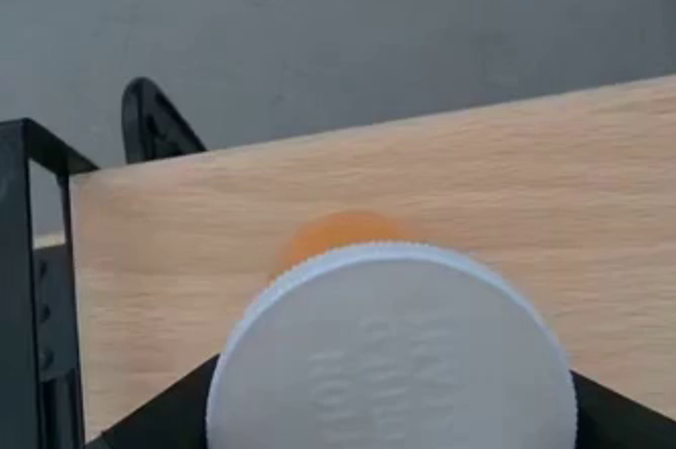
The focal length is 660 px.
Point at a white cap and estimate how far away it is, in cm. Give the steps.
Pixel: (395, 403)
Edges: (207, 420), (575, 420)
Span in the image = 575 − 207 = 368 px
Physical span ≈ 4.4 cm
Depth = focal length × physical span ÷ span in the image = 660 × 4.4 ÷ 368 = 7.9 cm
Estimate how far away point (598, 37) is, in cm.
114.5
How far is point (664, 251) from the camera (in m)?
0.134
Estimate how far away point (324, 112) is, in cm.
119.7
